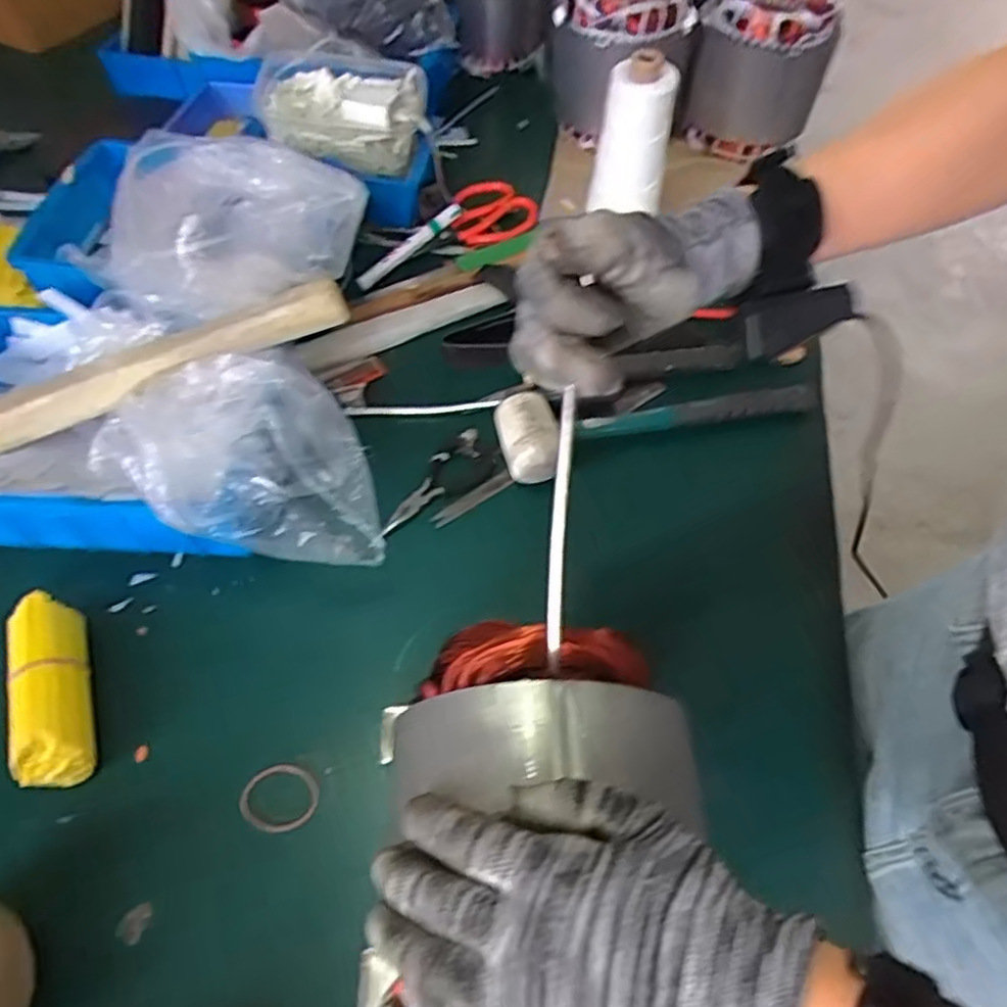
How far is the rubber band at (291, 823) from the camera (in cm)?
48.3
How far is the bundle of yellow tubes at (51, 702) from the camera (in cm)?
49.7
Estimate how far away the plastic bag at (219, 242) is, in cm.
59.5
